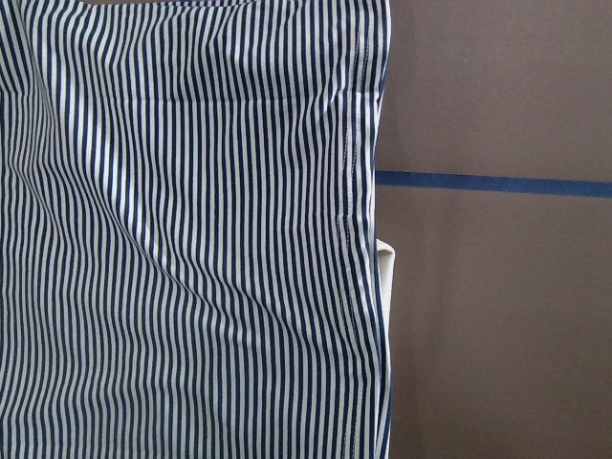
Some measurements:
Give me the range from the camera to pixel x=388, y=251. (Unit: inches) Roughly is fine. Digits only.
11

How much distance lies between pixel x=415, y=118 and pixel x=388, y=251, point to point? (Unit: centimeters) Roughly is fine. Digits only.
9

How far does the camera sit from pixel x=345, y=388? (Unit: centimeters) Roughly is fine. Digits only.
29

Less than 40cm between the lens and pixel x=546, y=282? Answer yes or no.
yes

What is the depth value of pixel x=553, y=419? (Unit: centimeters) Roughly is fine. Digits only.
28

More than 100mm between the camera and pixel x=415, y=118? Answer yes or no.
yes

